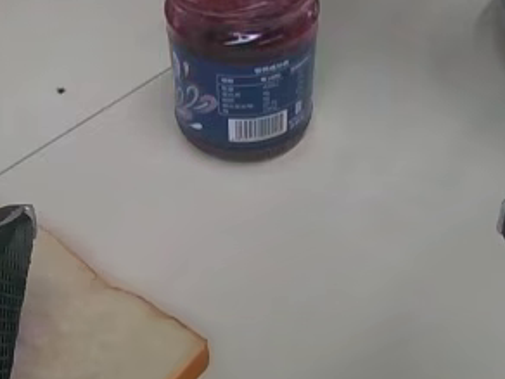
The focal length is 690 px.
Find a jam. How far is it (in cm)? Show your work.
Location: (239, 40)
Opposite edges: (170, 42), (315, 42)
Size in pixels = 315 - 170 = 145 px
True size ~ 5.3 cm
Distance from the camera = focal length * true size / size in pixels = 690 * 5.3 / 145 = 25.2 cm
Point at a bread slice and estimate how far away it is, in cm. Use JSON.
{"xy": [104, 362], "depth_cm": 21.3}
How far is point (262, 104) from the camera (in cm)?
26.0
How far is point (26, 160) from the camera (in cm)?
29.2
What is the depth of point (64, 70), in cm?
33.4
